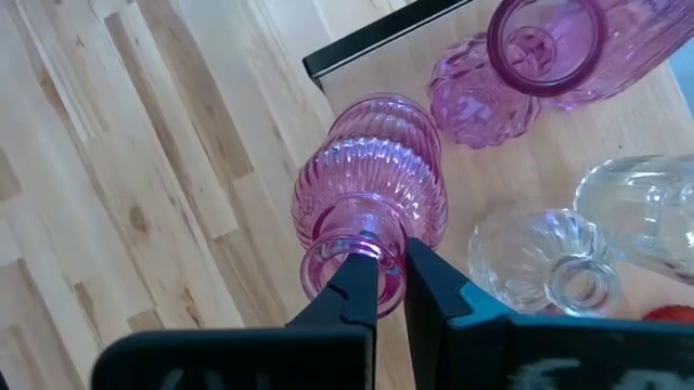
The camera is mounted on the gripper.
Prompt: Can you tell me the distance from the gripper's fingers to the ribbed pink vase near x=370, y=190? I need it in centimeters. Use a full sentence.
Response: The Euclidean distance from the gripper fingertips to the ribbed pink vase near x=370, y=190 is 2.2 cm.

